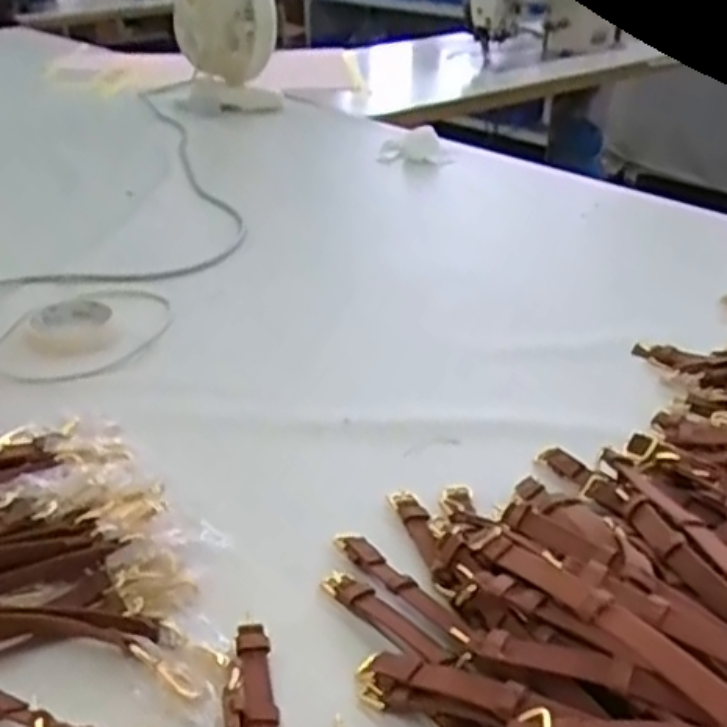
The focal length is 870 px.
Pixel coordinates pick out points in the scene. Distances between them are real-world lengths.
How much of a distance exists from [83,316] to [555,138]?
1.610 meters

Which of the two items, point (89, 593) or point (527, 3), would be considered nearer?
point (89, 593)

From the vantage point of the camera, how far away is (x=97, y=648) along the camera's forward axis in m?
0.527

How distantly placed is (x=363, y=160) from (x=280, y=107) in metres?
0.270

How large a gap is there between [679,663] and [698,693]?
16 millimetres

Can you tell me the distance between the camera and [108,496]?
593mm

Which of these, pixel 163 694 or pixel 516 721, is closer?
pixel 516 721

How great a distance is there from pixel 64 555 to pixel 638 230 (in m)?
0.868

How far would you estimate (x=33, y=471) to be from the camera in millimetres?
606

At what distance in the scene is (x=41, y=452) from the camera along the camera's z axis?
2.056 feet

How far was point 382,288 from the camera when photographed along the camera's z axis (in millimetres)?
1153

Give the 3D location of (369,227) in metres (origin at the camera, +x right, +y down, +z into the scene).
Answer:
(0.008, -0.187, 1.197)

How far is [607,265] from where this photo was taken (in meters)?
1.181

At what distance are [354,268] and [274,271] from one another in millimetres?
135

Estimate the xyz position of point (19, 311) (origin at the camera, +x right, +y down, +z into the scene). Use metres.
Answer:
(-0.348, -0.052, 0.876)

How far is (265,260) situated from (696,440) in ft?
1.822

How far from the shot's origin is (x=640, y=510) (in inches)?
22.85

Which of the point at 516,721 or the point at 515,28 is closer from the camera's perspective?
the point at 516,721

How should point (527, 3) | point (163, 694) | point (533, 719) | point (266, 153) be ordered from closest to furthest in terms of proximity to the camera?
point (533, 719) < point (163, 694) < point (266, 153) < point (527, 3)

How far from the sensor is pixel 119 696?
19.47 inches

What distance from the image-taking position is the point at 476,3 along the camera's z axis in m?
1.763

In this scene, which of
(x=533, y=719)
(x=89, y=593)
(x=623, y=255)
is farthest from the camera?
(x=623, y=255)

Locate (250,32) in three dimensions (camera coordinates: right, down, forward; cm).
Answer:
(-19.1, -56.2, 146.7)
